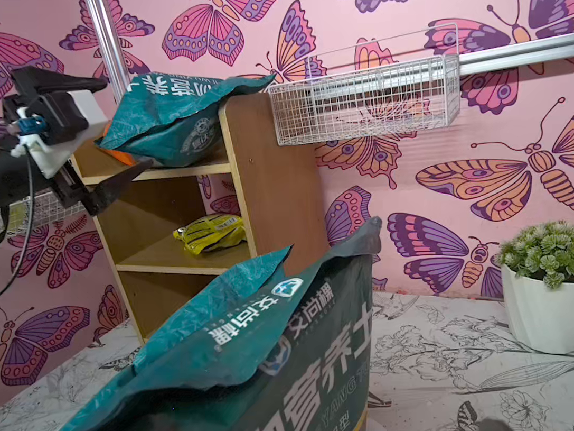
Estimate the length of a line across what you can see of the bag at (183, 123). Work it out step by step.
Real size ≈ 12.2 cm
Edges: (183, 166), (185, 76)
Size in the image = √((185 − 183)² + (166 − 76)²) = 90 px
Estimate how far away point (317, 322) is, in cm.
19.4
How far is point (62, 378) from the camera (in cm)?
66.1
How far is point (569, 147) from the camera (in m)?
0.583
